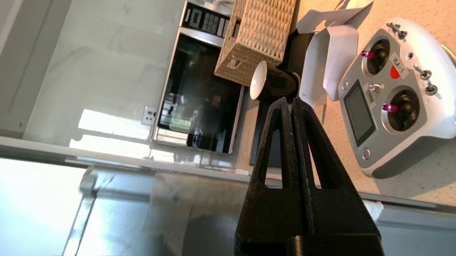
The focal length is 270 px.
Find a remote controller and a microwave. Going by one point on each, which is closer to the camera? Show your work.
Remote controller: at (400, 98), depth ≈ 29.5 cm
Microwave: at (199, 98), depth ≈ 96.9 cm
Depths: 29.5 < 96.9
Answer: remote controller
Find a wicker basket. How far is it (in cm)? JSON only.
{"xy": [262, 23], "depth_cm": 72.0}
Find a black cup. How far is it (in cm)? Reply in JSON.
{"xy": [272, 83], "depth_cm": 59.5}
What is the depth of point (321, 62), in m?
0.545
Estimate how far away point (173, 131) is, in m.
0.945
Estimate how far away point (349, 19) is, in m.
0.505
